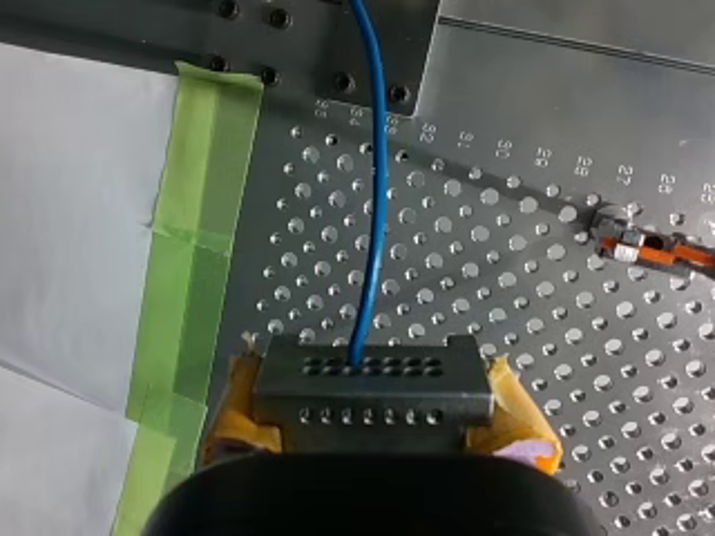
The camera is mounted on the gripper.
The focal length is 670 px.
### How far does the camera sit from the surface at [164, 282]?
Roughly 40.1 centimetres.

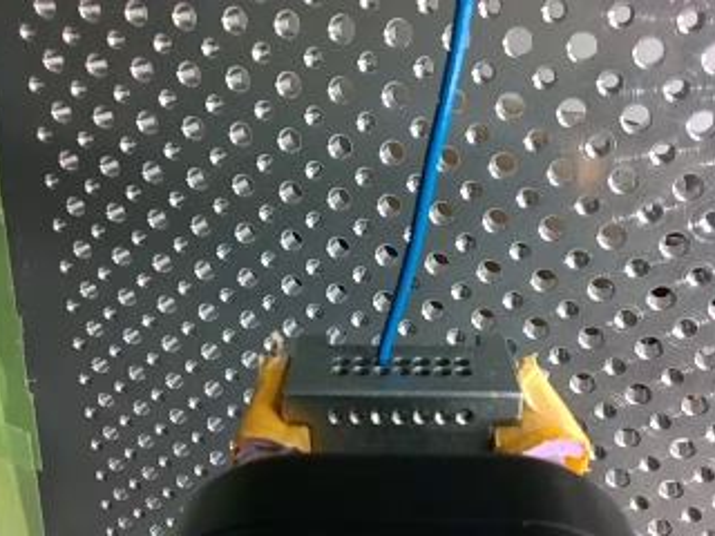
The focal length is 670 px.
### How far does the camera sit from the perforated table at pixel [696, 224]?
Roughly 22.0 centimetres.

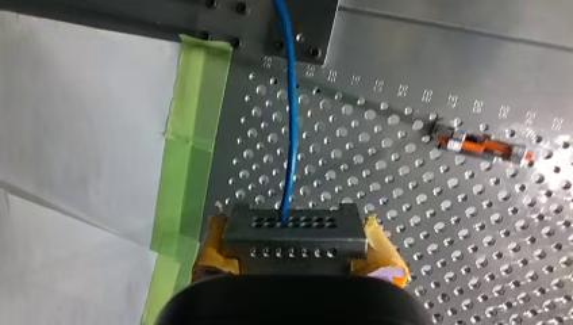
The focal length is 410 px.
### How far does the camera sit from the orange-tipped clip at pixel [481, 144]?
Roughly 18.4 centimetres.

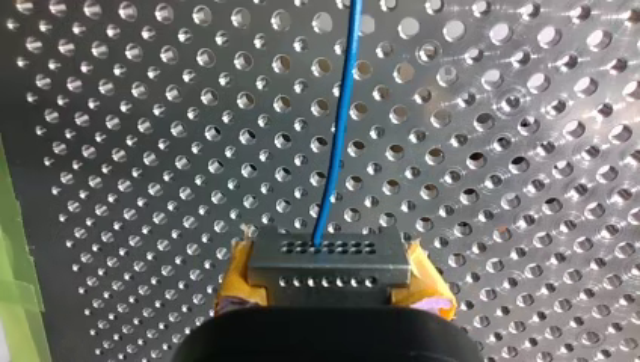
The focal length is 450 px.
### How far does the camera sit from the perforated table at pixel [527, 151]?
Roughly 22.2 centimetres.

